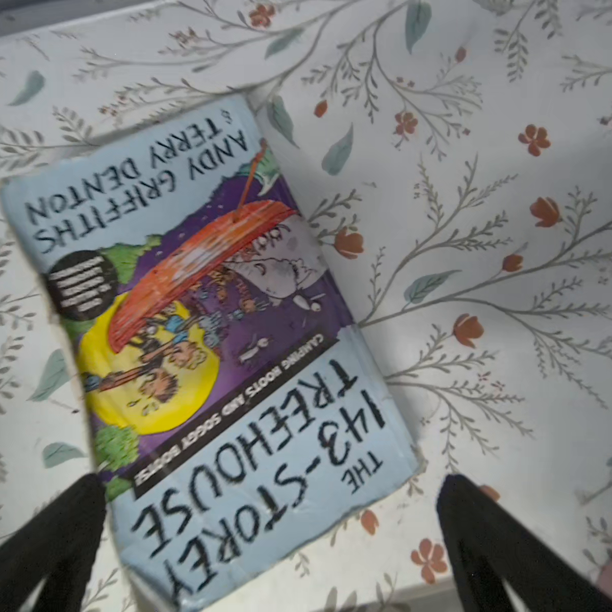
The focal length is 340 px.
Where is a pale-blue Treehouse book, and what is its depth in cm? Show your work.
Pixel: (217, 328)
Edges: (104, 148), (291, 554)
Span in the image = sqrt((291 - 104)^2 + (554 - 148)^2) = 447 px
Real span: about 19.6 cm
Distance = focal length * real span / span in the image = 340 * 19.6 / 447 = 14.9 cm
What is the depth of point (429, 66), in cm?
20.2
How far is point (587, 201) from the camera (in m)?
0.184
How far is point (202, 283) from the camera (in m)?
0.164
